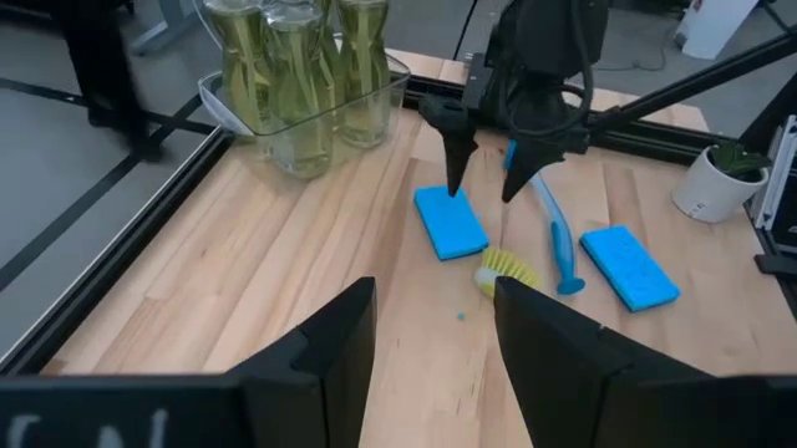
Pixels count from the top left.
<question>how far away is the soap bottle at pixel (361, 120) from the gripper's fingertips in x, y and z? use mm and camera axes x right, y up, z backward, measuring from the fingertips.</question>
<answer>(-62, 158, -409)</answer>
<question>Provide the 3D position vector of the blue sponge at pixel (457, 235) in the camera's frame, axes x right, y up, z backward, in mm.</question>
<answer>(65, -9, -470)</answer>
